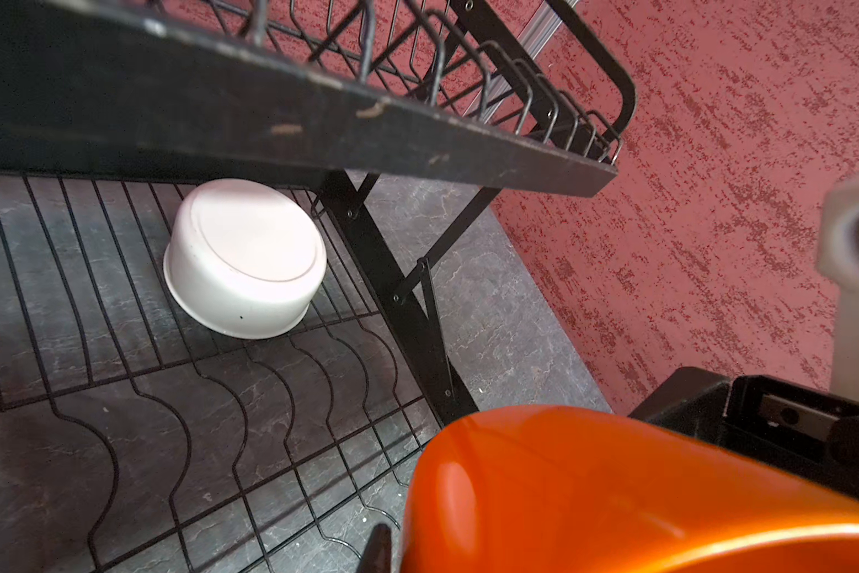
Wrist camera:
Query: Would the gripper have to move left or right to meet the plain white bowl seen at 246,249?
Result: Left, no doubt.
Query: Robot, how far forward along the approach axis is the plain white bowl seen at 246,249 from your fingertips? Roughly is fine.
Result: It's 18 cm.
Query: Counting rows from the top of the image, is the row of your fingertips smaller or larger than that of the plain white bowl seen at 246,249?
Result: The row number is larger for the fingertips.
